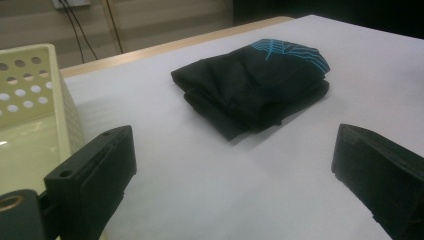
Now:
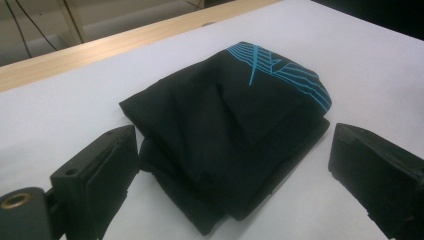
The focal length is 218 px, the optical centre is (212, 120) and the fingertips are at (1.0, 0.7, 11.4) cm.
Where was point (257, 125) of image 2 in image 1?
[271, 81]
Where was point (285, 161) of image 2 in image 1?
[292, 103]
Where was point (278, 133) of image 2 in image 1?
[286, 84]
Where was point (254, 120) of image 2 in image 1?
[269, 78]
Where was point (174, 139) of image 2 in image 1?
[211, 86]
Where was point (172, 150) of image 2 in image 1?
[209, 91]
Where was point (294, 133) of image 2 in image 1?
[298, 85]
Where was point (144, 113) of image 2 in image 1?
[190, 75]
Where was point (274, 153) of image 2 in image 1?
[282, 94]
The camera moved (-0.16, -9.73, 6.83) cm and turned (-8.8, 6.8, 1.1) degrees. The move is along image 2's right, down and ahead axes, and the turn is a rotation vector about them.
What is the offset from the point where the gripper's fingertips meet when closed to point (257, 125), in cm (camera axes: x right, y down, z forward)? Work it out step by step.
Same point in image 1: (271, 81)
Lens distortion: small
Without the rotation = (271, 81) rotated by (8.8, -6.8, -1.1) degrees = (245, 46)
Parallax in y = 46 - 125 = -79 px
Pixels from centre = 46 - 120 = -74 px
Depth = (focal length × move down - pixels from centre × move ahead) / parallax = (218 × (-9.73) - (-74) × 6.83) / (-79) = (-2121.14 - (-505.42)) / (-79) = -1615.72 / (-79) = 20.5 cm
Right of the camera = (x - centre x) × depth / focal length = (257 - 212) × 20.5 / 218 = 4.2 cm
Down from the camera = (y - centre y) × depth / focal length = (125 - 120) × 20.5 / 218 = 0.5 cm
From the fingertips = (right, down, depth) - fingertips = (4.2, 0.5, 20.5) - (1.0, 0.7, 11.4) = (3.2, -0.2, 9.1) cm
Between the fingers? no
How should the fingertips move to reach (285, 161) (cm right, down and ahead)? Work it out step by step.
Same point in image 1: (292, 103)
Lens distortion: small
Without the rotation = (292, 103) rotated by (8.8, -6.8, -1.1) degrees = (265, 69)
Parallax in y = 69 - 161 = -92 px
Pixels from centre = 69 - 120 = -51 px
Depth = (focal length × move down - pixels from centre × move ahead) / parallax = (218 × (-9.73) - (-51) × 6.83) / (-92) = (-2121.14 - (-348.33)) / (-92) = -1772.81 / (-92) = 19.3 cm
Right of the camera = (x - centre x) × depth / focal length = (285 - 212) × 19.3 / 218 = 6.5 cm
Down from the camera = (y - centre y) × depth / focal length = (161 - 120) × 19.3 / 218 = 3.6 cm
From the fingertips = (right, down, depth) - fingertips = (6.5, 3.6, 19.3) - (1.0, 0.7, 11.4) = (5.5, 2.9, 7.9) cm
Between the fingers? no
